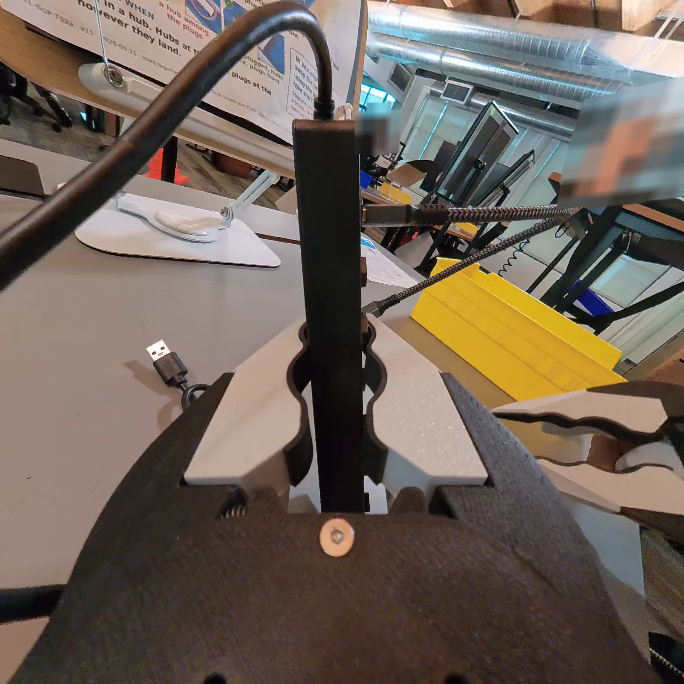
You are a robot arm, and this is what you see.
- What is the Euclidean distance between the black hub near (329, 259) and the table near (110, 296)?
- 230 mm
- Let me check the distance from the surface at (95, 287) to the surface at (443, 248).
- 4156 mm
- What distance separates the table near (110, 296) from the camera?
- 233 mm
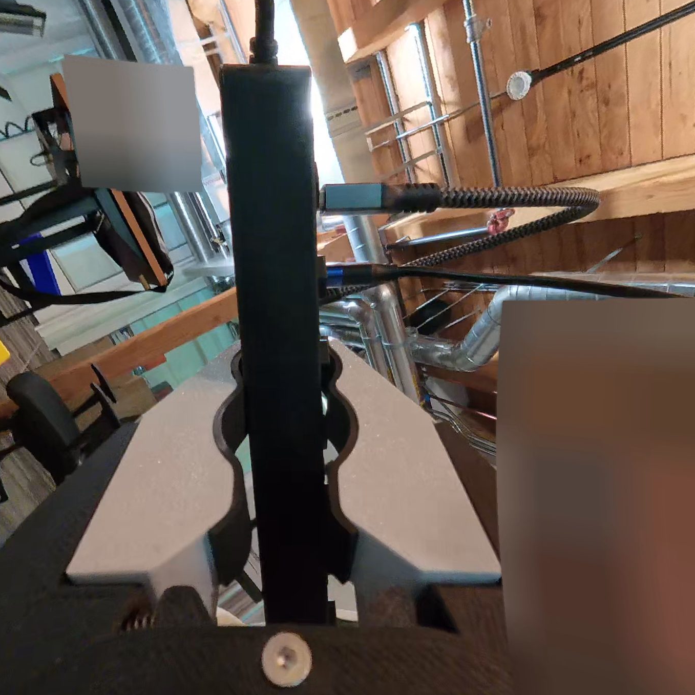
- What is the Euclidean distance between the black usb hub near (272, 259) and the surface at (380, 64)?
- 3598 mm
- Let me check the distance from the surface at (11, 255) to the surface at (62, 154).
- 977 mm
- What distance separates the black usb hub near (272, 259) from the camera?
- 97 mm
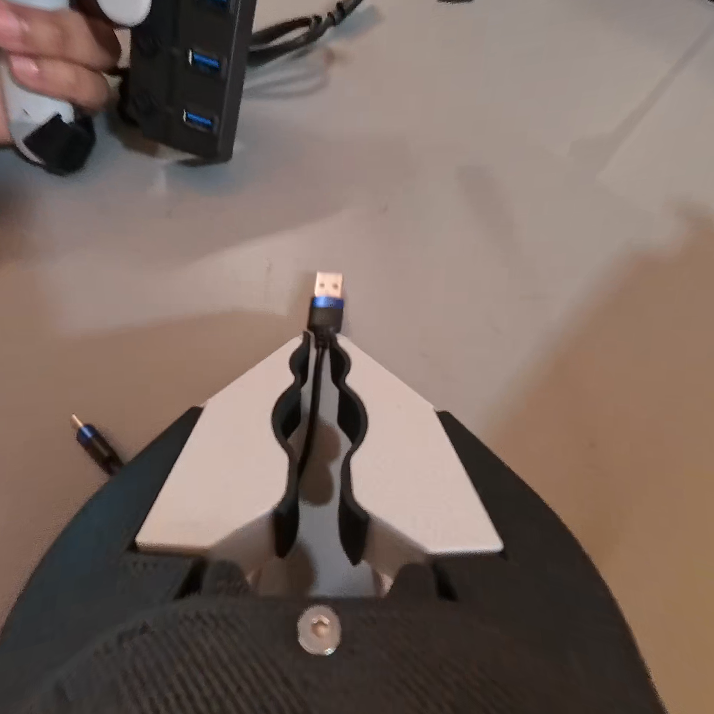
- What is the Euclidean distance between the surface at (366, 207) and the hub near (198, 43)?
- 98 mm
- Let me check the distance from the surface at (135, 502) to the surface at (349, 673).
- 47 mm
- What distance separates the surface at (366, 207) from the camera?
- 193 mm
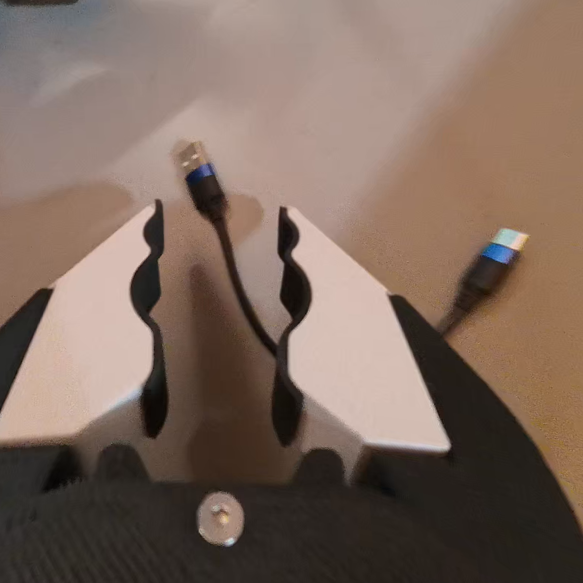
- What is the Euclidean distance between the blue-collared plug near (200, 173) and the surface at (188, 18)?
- 90 mm
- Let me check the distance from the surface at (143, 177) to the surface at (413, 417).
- 150 mm
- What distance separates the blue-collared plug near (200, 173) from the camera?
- 160 mm
